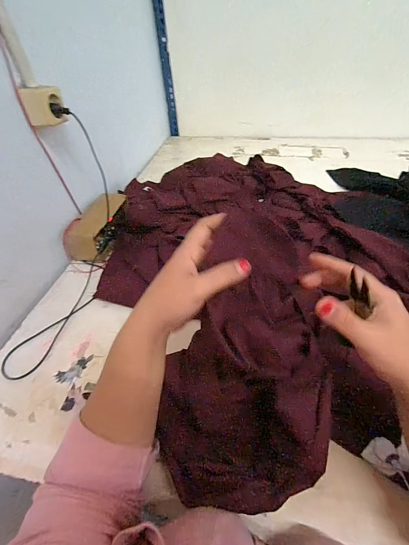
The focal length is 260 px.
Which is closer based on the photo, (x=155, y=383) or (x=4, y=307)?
(x=155, y=383)

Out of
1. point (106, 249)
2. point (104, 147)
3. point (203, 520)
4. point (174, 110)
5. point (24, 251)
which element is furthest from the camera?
point (174, 110)

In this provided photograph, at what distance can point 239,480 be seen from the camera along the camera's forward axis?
29.9 centimetres

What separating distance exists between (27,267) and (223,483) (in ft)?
1.635

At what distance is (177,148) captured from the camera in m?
1.060

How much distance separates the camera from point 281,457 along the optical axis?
304mm

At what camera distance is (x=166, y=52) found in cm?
96.1

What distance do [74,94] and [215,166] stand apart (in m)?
0.389

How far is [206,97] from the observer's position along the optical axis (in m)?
1.078

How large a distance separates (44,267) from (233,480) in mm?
523

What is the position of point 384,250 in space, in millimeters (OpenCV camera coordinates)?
(334, -40, 479)

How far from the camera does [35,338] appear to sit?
1.530 feet

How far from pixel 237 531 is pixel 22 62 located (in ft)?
2.375

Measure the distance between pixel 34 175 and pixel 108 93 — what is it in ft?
1.263

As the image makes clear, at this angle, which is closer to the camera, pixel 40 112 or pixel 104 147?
pixel 40 112

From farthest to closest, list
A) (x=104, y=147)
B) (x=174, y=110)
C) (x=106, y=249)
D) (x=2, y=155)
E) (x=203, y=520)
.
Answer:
(x=174, y=110) > (x=104, y=147) > (x=106, y=249) > (x=2, y=155) > (x=203, y=520)

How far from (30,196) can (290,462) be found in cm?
60.6

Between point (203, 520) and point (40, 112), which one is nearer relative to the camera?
point (203, 520)

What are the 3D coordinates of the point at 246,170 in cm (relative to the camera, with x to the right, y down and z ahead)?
(12.6, -30.3, 76.6)

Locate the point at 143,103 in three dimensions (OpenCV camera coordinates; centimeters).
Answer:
(-21.4, -59.5, 90.8)

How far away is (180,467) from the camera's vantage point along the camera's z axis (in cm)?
30.2

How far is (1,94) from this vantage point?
424 mm

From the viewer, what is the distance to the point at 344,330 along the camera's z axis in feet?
0.715
